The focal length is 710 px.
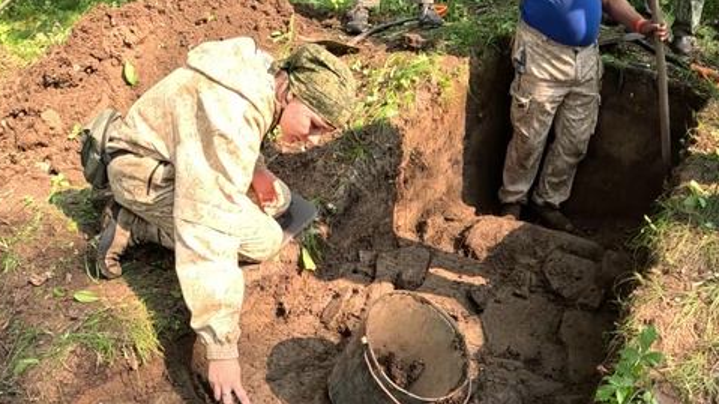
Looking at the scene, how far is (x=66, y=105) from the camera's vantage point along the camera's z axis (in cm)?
473

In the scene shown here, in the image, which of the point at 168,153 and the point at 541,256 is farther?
the point at 541,256

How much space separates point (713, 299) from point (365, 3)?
349 centimetres

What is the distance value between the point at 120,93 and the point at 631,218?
389 cm

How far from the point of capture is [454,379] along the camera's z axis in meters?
3.17

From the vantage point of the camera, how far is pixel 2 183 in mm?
4326

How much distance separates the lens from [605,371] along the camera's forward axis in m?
3.10

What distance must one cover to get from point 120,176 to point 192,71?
72 cm

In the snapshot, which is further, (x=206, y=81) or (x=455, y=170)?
(x=455, y=170)

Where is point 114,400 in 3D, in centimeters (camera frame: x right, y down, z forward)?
(-110, 89, 320)

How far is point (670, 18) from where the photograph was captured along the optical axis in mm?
6168

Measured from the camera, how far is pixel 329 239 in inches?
169

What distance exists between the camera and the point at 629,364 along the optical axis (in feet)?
9.92

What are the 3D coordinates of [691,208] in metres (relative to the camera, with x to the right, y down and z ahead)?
(1.80, 0.03, 3.85)

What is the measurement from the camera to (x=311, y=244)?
13.6ft

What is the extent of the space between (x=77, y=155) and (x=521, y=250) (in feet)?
9.64

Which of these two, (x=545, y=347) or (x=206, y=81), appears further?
(x=545, y=347)

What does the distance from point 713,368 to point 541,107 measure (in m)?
2.13

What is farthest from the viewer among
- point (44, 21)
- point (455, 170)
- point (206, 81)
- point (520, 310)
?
point (44, 21)

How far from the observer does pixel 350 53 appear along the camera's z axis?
5209 millimetres

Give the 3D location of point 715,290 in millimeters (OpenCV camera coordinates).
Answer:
(1702, 424, 3393)

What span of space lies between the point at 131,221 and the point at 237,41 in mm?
1157

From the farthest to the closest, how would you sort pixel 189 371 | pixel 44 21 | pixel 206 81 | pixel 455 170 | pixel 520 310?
1. pixel 44 21
2. pixel 455 170
3. pixel 520 310
4. pixel 189 371
5. pixel 206 81
